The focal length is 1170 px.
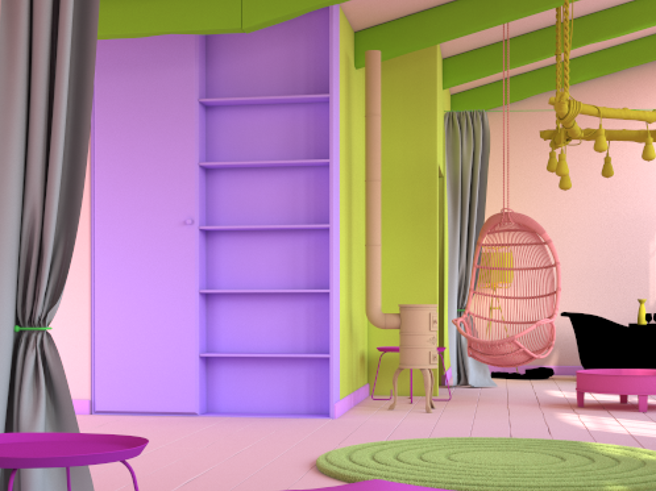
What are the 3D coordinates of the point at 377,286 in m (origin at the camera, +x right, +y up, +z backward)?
(0.38, -0.32, -9.15)

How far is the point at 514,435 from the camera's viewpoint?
293 inches

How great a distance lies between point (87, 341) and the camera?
8682 millimetres

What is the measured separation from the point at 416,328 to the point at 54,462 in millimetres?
6247

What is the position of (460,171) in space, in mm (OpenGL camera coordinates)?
(1322, 734, -11865)

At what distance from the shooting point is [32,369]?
12.9 feet

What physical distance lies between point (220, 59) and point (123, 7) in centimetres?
113

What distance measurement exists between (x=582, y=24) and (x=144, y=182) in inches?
198

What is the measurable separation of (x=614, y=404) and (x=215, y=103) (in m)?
4.08

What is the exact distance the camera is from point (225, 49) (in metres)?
8.88

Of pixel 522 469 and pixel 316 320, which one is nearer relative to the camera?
pixel 522 469

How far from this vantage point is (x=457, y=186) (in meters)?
11.9

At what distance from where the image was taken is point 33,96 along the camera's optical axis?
13.1ft

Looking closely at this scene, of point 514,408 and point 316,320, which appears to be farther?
point 514,408

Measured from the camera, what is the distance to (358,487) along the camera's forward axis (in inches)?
86.2

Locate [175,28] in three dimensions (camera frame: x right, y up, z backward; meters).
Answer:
(-1.02, 1.45, -7.86)

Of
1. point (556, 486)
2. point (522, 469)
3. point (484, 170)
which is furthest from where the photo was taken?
point (484, 170)

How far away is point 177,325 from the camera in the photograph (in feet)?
28.1

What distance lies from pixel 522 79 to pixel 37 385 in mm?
10414

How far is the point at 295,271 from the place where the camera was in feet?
28.6

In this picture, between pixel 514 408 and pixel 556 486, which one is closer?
pixel 556 486

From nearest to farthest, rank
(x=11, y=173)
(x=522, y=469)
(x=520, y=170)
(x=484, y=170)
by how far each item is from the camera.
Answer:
(x=11, y=173)
(x=522, y=469)
(x=484, y=170)
(x=520, y=170)

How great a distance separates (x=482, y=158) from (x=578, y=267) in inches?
93.3
